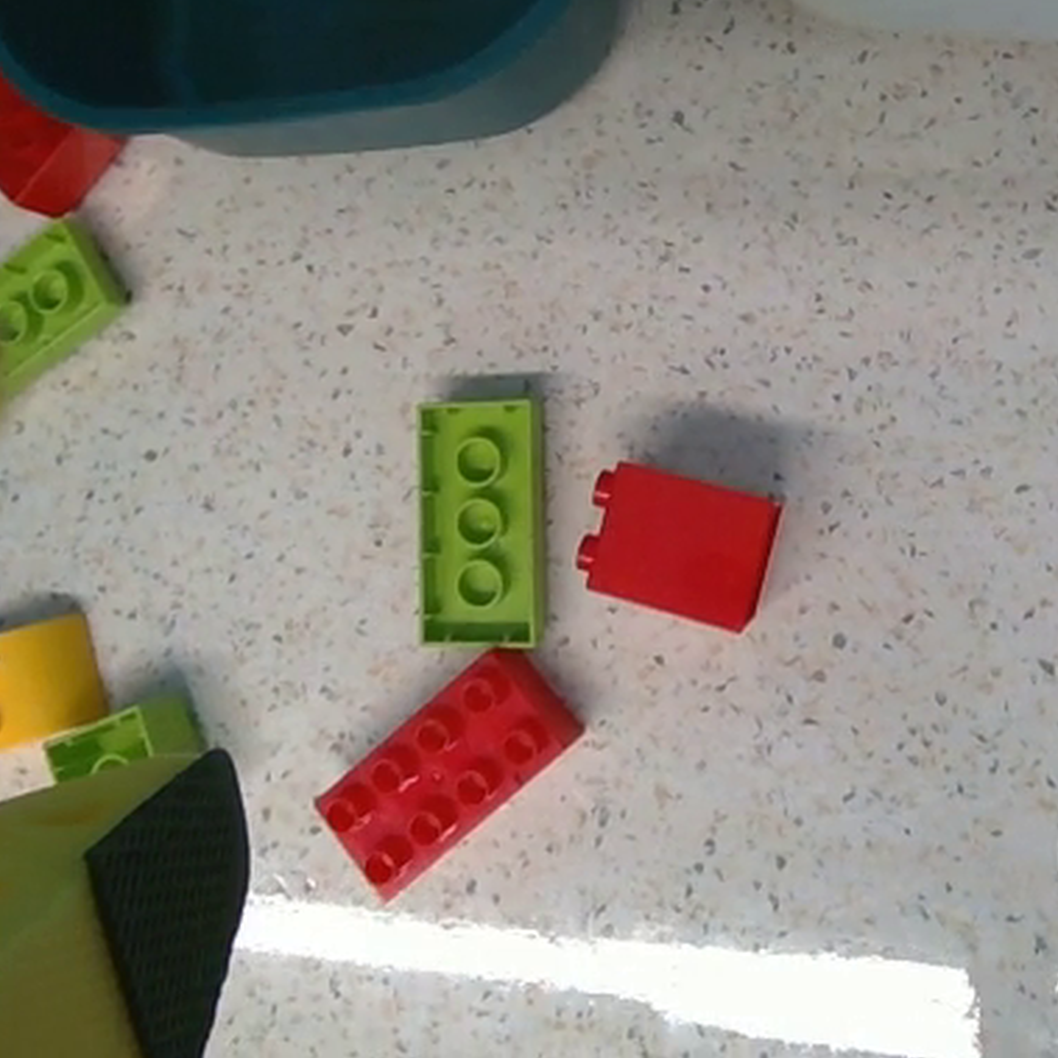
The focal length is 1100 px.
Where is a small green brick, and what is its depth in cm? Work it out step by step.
Position in the image: (481, 445)
Edges: (481, 403), (481, 643)
Size in the image = 643 - 403 = 240 px
Actual size ≈ 6.3 cm
Depth = focal length · actual size / size in the image = 1100 · 6.3 / 240 = 28.9 cm
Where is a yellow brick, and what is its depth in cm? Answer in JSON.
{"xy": [23, 685], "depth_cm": 30.3}
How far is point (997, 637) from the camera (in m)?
0.269
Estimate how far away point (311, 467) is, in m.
0.309
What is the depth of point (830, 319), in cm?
28.3
